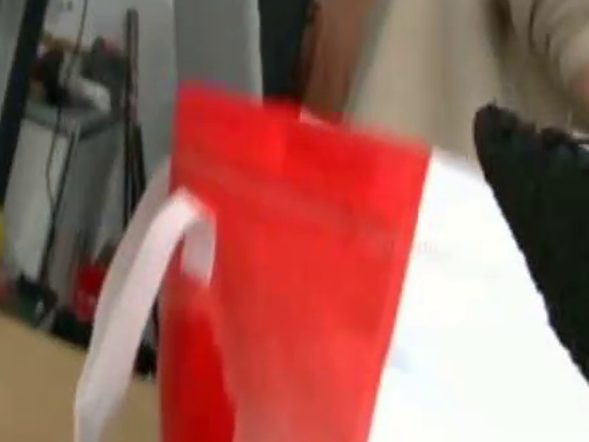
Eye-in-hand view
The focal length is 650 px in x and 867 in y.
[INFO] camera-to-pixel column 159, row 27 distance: 103.9 inches.
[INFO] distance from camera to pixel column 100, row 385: 10.7 inches.
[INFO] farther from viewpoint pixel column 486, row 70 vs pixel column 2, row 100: Pixel column 2, row 100.
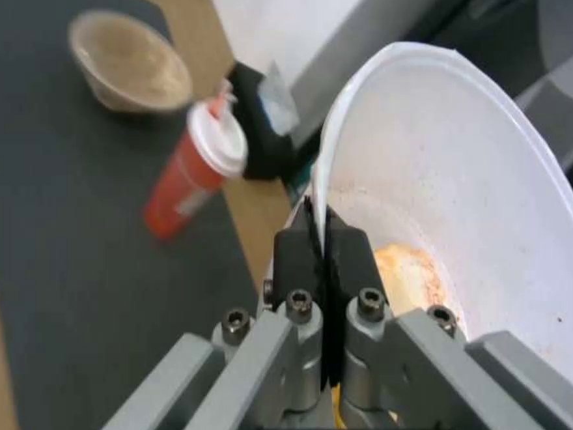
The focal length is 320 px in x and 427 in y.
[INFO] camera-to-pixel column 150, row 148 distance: 22.5 inches.
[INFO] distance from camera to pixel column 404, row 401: 3.1 inches.
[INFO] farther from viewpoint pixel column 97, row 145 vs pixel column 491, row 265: Pixel column 97, row 145.
